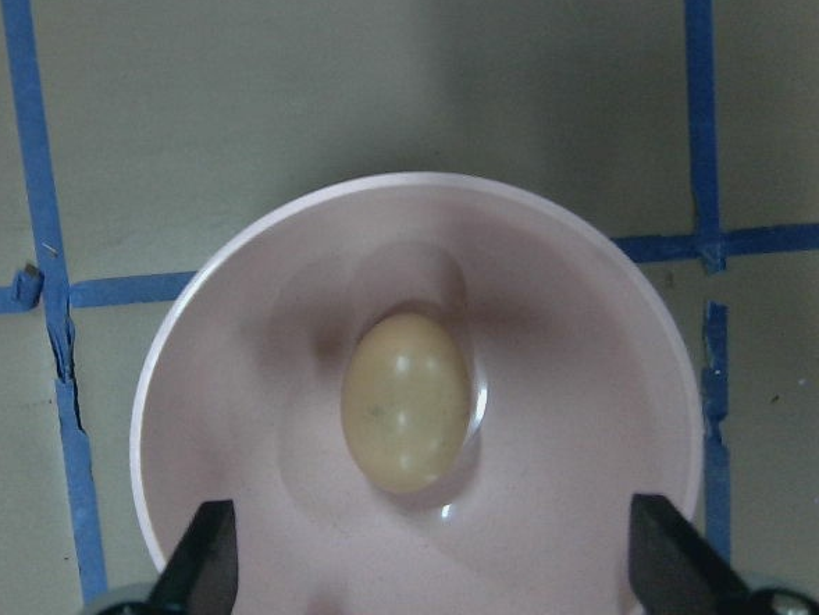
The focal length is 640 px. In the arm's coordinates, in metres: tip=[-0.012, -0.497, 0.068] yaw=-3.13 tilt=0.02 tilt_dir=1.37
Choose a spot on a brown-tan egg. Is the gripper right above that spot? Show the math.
Brown-tan egg: at (405, 400)
Going straight down, the gripper lands at: (418, 453)
Offset right in the image ≈ -0.004 m
Offset up in the image ≈ 0.017 m
Image right, in the arm's axes = (cos(yaw), sin(yaw)) = (cos(-3.13), sin(-3.13)) = (-1.000, -0.012)
Image up, in the arm's axes = (-sin(yaw), cos(yaw)) = (0.012, -1.000)
Move = offset right * image right + offset up * image up = -0.004 * (-1.000, -0.012) + 0.017 * (0.012, -1.000) = (0.004, -0.017) m
New position = tip + move = (-0.012, -0.497) + (0.004, -0.017) = (-0.008, -0.514) m
Distance to move = sqrt(0.004^2 + (-0.017)^2) = 0.017 m
Lined up (within 0.02 m)? 0.017 < 0.02, so yes
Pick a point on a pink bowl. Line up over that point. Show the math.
Pink bowl: at (584, 363)
Going straight down, the gripper lands at: (418, 453)
Offset right in the image ≈ 0.054 m
Offset up in the image ≈ 0.024 m
Image right, in the arm's axes = (cos(yaw), sin(yaw)) = (cos(-3.13), sin(-3.13)) = (-1.000, -0.012)
Image up, in the arm's axes = (-sin(yaw), cos(yaw)) = (0.012, -1.000)
Move = offset right * image right + offset up * image up = 0.054 * (-1.000, -0.012) + 0.024 * (0.012, -1.000) = (-0.054, -0.025) m
New position = tip + move = (-0.012, -0.497) + (-0.054, -0.025) = (-0.066, -0.522) m
Distance to move = sqrt((-0.054)^2 + (-0.025)^2) = 0.060 m
Lined up before the move (within 0.02 m)? 0.060 >= 0.02, so no
